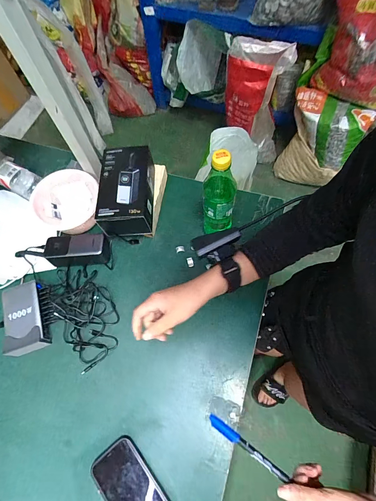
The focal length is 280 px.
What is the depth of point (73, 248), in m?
0.59
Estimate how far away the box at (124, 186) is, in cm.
60.0
